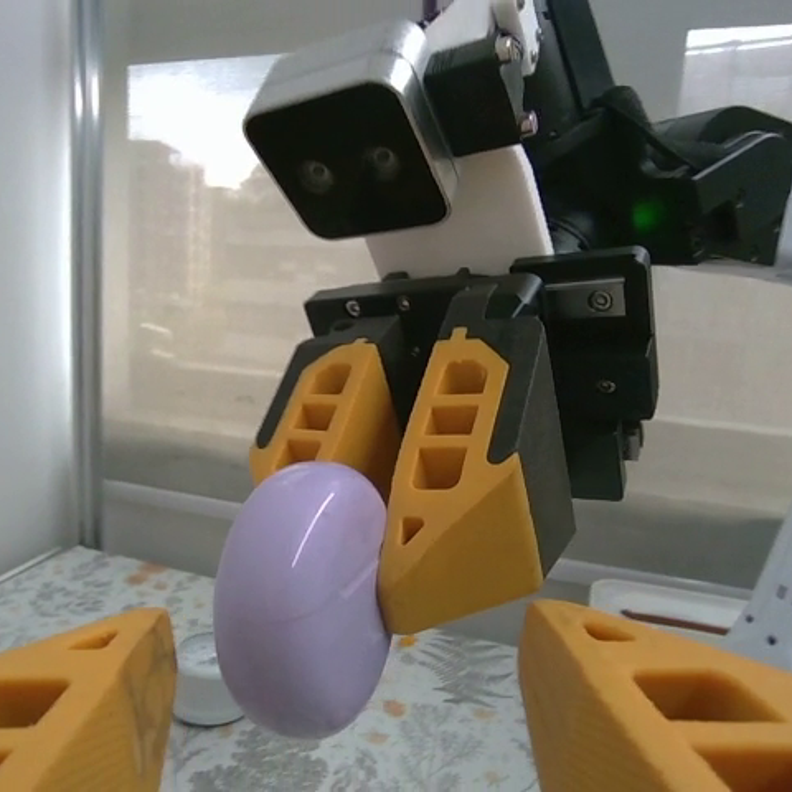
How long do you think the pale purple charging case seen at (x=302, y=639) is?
close to 4.6 cm

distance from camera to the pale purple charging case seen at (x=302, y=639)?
Roughly 10.3 cm.

